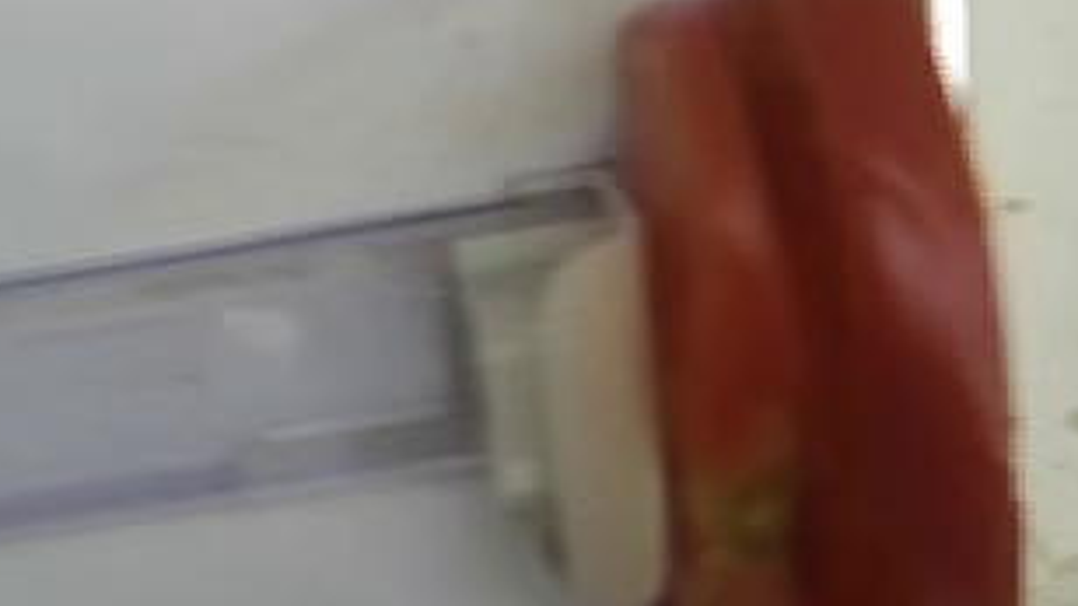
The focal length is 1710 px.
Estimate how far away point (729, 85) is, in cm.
16.1
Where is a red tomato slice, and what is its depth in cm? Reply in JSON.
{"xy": [908, 523], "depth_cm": 16.2}
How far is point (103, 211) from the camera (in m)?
0.215
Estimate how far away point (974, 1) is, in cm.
20.6
